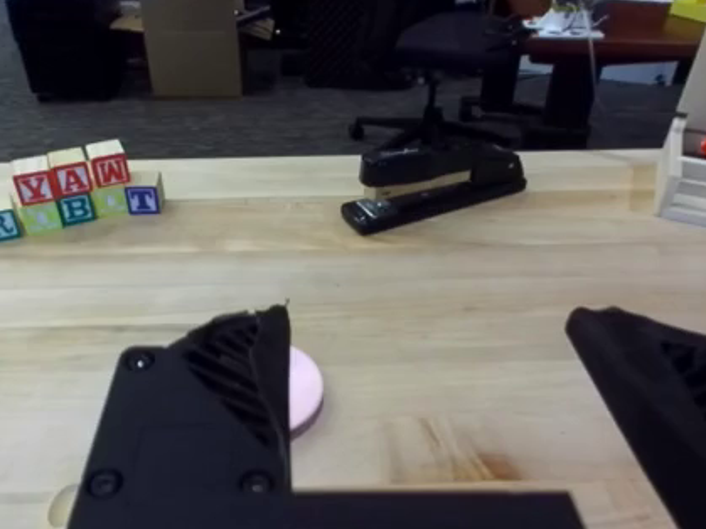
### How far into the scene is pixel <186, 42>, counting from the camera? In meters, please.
3.263 m

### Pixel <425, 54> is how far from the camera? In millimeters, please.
1882 mm

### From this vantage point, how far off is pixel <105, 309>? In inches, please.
17.2 in

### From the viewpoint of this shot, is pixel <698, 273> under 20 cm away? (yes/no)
no

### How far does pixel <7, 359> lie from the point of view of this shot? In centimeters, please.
38.9 cm

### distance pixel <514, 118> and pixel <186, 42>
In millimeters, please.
1784 mm

